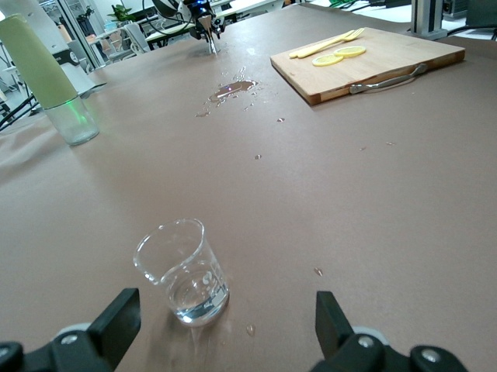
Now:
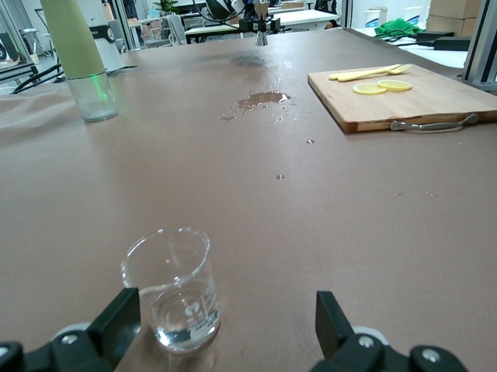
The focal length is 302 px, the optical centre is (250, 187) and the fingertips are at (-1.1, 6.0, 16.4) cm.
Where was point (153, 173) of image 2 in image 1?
[144, 178]
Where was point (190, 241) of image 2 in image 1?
[187, 226]
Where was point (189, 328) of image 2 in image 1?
[204, 304]
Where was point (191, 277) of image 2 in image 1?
[193, 258]
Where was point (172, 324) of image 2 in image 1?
[189, 303]
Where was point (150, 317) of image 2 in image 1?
[168, 302]
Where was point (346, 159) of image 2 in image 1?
[314, 128]
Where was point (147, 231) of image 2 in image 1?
[149, 229]
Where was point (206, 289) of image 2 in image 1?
[211, 267]
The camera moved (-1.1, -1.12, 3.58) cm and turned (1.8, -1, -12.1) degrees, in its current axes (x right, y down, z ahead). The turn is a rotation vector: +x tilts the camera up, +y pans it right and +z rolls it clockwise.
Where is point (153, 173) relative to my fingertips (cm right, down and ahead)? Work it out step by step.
In image 1: (144, 178)
Lens distortion: small
Corrected for the turn = (144, 178) rotated by (-1.8, 1, 12.1) degrees = (153, 166)
Disparity in y = 166 - 173 = -7 px, too small to triangulate
Estimated depth ≈ 37.5 cm
Right of the camera = (x - centre x) · depth / focal length = (153 - 250) · 37.5 / 302 = -12.0 cm
Down from the camera = (y - centre y) · depth / focal length = (173 - 187) · 37.5 / 302 = -1.7 cm
Offset = (right, down, depth) - fingertips = (-12.0, -1.7, 37.5) - (-1.1, 6.0, 16.4) = (-10.9, -7.7, 21.1) cm
Between the fingers? no
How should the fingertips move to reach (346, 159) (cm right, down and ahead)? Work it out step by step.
In image 1: (314, 128)
Lens distortion: small
Corrected for the turn = (314, 128) rotated by (-1.8, 1, 12.1) degrees = (329, 153)
Disparity in x = 329 - 346 = -17 px
Pixels from centre = 329 - 250 = 79 px
Depth = (focal length · move right - pixels from centre · move ahead) / disparity = (302 · (-1.1) - 79 · 3.58) / (-17) = (-332.2 - 282.82) / (-17) = -615.02 / (-17) = 36.2 cm
Right of the camera = (x - centre x) · depth / focal length = (346 - 250) · 36.2 / 302 = 11.5 cm
Down from the camera = (y - centre y) · depth / focal length = (159 - 187) · 36.2 / 302 = -3.4 cm
Offset = (right, down, depth) - fingertips = (11.5, -3.4, 36.2) - (-1.1, 6.0, 16.4) = (12.6, -9.4, 19.8) cm
Between the fingers? no
